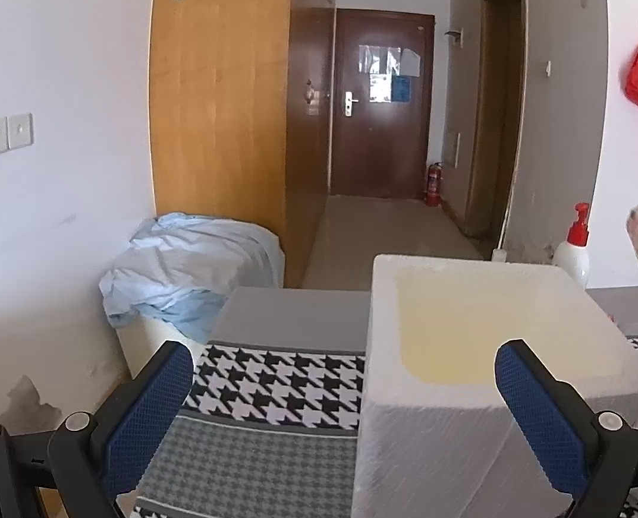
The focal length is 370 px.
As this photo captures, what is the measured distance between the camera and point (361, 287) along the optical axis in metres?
2.11

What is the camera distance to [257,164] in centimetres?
138.4

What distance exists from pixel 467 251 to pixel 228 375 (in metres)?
2.54

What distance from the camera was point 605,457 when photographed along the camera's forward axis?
2.01 inches

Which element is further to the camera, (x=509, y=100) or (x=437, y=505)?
(x=509, y=100)

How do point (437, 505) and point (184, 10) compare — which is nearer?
point (437, 505)

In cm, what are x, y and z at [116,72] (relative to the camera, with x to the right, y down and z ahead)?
(-73.9, -64.8, 103.7)

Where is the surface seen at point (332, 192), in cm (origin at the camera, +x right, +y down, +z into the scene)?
(14.1, -72.2, 395.8)

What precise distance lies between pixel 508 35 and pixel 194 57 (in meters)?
2.31

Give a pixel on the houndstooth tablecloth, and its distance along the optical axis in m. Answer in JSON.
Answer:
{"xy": [275, 382], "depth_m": 0.395}

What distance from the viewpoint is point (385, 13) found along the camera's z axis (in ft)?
10.23

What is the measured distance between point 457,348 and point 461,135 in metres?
3.16

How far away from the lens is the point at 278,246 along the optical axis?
4.776 ft

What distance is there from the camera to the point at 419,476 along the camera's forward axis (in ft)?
0.58

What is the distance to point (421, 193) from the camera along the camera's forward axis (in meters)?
3.87

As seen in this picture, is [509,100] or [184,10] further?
[509,100]

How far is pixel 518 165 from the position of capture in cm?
190.0

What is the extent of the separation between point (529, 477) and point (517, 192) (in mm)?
2116
